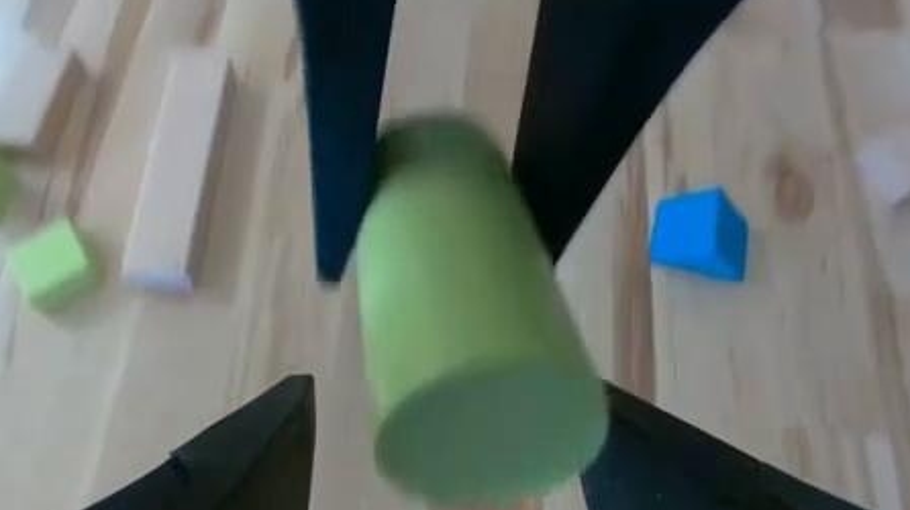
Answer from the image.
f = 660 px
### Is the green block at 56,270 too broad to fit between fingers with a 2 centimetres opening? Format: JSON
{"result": true}

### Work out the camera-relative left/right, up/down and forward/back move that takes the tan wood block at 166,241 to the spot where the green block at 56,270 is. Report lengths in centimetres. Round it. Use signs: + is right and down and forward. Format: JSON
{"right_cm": -4, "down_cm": 1, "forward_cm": -1}

